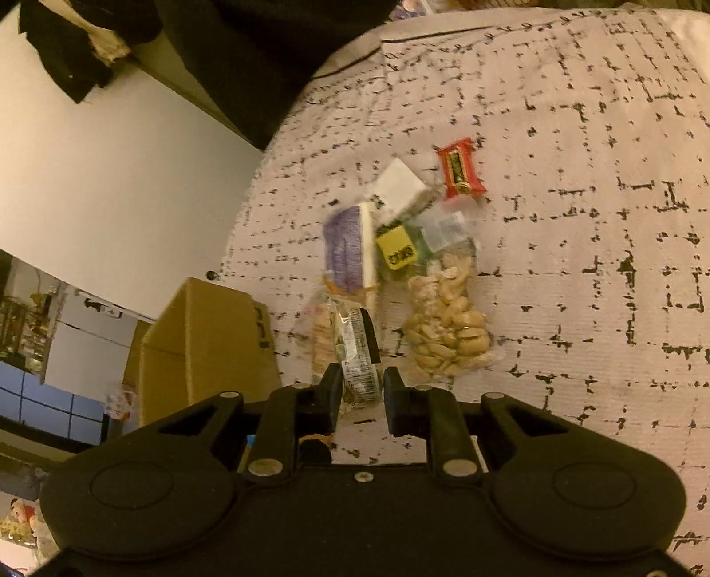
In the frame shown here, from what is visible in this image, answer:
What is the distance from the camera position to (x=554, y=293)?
16.8cm

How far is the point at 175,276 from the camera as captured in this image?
1206 mm

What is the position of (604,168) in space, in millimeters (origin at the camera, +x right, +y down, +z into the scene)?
(156, -81, 163)

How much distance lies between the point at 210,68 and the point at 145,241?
94.9cm

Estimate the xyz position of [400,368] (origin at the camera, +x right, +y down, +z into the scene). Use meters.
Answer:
(0.025, 0.053, 0.226)

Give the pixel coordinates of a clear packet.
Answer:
[355, 351]

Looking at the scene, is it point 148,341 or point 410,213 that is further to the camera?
point 148,341

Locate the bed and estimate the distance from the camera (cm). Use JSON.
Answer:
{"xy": [576, 266], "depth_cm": 16.2}

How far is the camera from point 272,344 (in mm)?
322

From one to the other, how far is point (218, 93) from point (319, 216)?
0.352 meters

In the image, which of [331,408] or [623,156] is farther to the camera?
[623,156]

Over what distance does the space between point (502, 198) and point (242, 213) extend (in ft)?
1.166

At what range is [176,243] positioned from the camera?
3.934 feet

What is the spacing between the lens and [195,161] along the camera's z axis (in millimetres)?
1221

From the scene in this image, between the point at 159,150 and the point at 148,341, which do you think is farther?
the point at 159,150

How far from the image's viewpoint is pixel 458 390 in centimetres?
19.1

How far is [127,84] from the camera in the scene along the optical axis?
90.4cm

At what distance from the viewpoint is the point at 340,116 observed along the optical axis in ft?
1.229

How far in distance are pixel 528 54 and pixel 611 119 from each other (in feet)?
0.410
